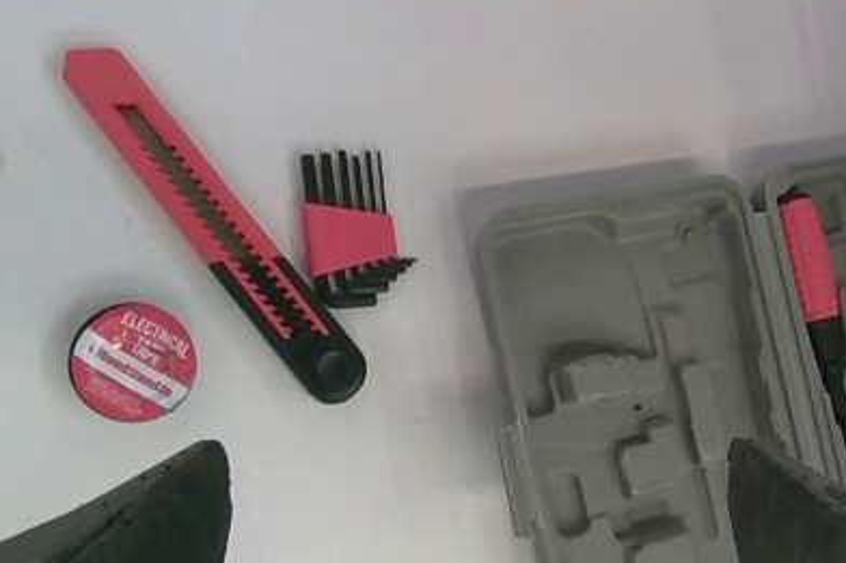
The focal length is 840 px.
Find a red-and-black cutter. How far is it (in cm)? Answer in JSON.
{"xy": [126, 108], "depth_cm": 30.6}
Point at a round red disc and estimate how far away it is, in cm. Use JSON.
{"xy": [130, 354], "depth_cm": 29.5}
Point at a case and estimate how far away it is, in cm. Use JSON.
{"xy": [639, 311], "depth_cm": 35.1}
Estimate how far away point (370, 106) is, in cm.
33.9
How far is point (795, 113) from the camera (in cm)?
39.4
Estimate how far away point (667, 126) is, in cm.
37.5
